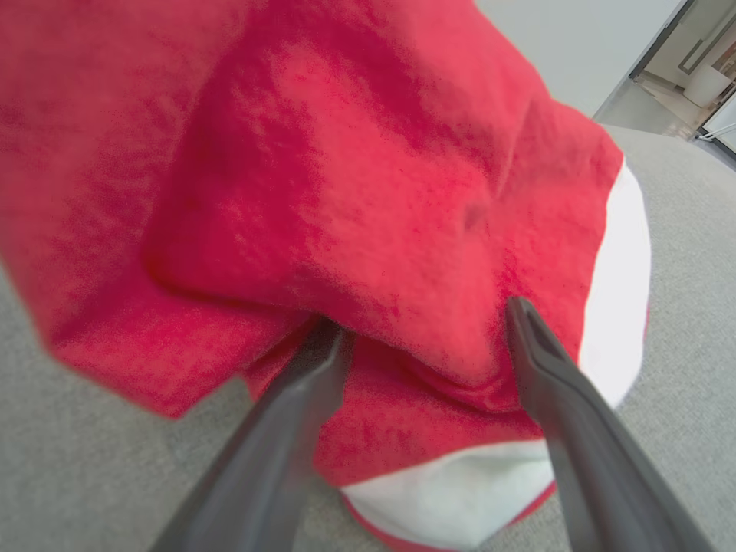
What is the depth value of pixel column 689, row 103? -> 131.1 inches
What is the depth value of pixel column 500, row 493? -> 3.6 inches
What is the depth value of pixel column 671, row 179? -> 15.8 inches
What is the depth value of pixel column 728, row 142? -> 101.2 inches
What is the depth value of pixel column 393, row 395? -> 3.7 inches
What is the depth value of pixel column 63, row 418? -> 4.9 inches
